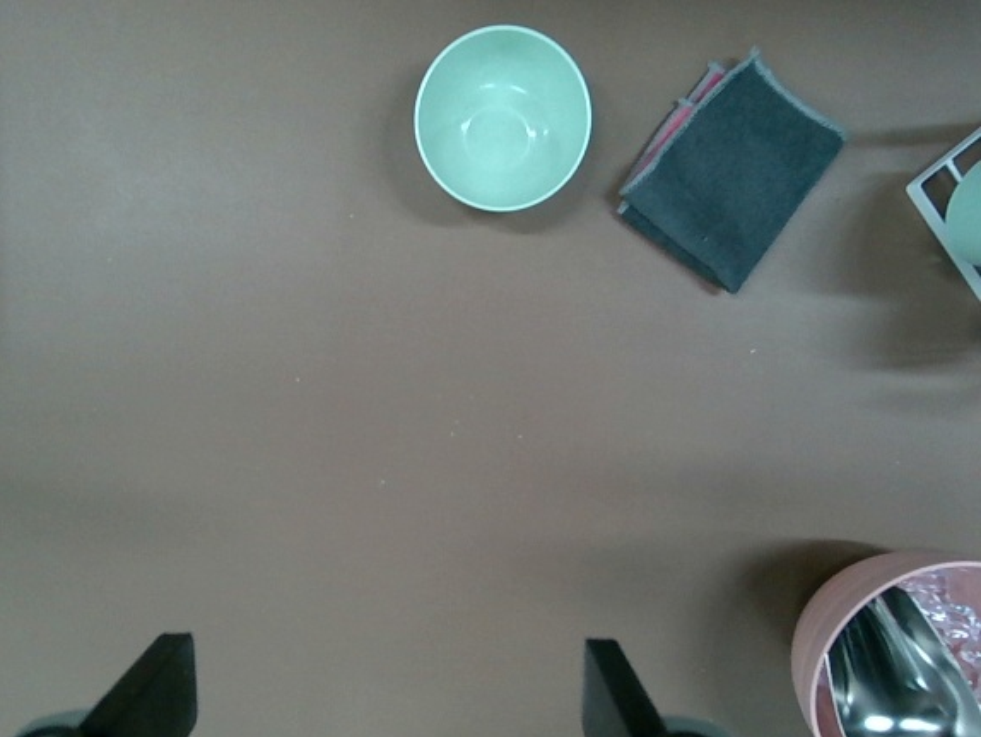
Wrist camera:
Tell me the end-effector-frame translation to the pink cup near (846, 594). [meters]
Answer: 0.31 to the right, 0.11 down and 0.29 forward
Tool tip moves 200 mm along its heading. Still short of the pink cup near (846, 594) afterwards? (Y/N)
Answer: Y
